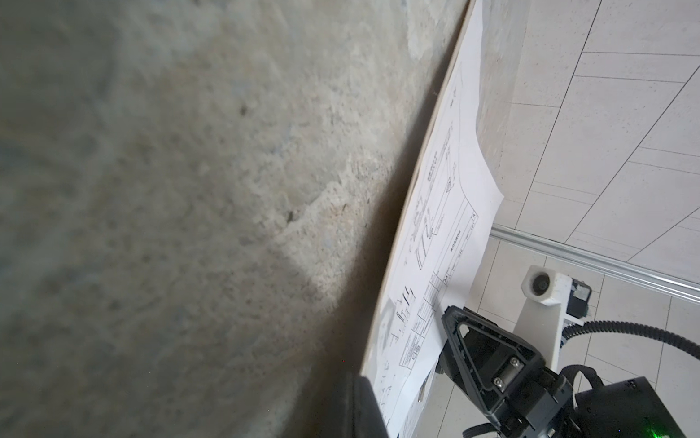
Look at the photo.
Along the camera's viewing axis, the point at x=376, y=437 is 6.6 cm out.
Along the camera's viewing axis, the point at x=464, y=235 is 27.5 cm out.
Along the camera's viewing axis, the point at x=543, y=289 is 29.9 cm out.
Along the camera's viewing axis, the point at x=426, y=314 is 23.8 cm out.
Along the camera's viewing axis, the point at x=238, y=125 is 5.2 cm out.
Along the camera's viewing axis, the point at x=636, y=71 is 41.3 cm out.
